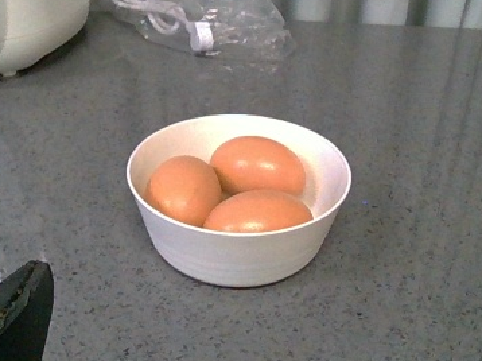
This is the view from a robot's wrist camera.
### How far is the bowl near [221, 259] laterally from where the fingertips are? Report lengths in centimetres. Format: JSON Use signs: + is right.
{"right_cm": -0.7}

### Distance from the end of the fingers to the egg near [251, 212], please. Report lengths in centimetres. Format: JSON
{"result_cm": 15.6}

### After going 5 cm forward, am I still short of the bowl near [221, 259]? Format: JSON
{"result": true}

